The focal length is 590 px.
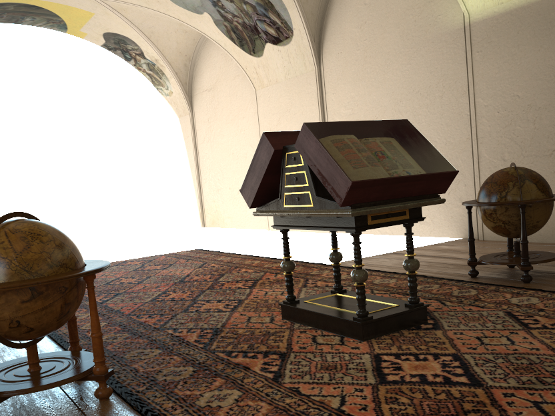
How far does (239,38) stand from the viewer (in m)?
16.7

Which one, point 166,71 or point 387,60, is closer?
point 387,60

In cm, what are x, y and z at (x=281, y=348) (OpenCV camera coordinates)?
(4, 123, 514)

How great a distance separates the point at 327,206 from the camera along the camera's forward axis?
5161mm

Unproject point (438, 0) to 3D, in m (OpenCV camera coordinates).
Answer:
(3.15, -4.05, 11.68)

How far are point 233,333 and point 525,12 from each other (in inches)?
303

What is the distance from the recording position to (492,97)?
35.2ft

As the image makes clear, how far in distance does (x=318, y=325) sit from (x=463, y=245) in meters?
5.94

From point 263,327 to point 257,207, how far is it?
48.6 inches

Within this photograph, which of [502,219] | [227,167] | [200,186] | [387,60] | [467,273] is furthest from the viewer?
[200,186]

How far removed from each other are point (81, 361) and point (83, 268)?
2.55ft

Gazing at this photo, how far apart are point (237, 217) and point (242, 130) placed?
2914mm

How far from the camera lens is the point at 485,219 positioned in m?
7.42

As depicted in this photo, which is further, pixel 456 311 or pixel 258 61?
pixel 258 61

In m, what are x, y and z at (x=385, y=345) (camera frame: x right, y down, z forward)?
(0.91, 1.16, 4.93)

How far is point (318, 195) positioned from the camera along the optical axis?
530cm

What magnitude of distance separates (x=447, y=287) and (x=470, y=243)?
0.88 m

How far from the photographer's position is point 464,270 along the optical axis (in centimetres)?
822

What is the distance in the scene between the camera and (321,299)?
6193 millimetres

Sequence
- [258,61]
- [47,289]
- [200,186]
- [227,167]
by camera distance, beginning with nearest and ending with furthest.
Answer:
1. [47,289]
2. [258,61]
3. [227,167]
4. [200,186]

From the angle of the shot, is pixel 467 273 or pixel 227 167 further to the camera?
pixel 227 167

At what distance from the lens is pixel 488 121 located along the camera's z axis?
10.8m

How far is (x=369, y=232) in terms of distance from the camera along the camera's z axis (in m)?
14.1
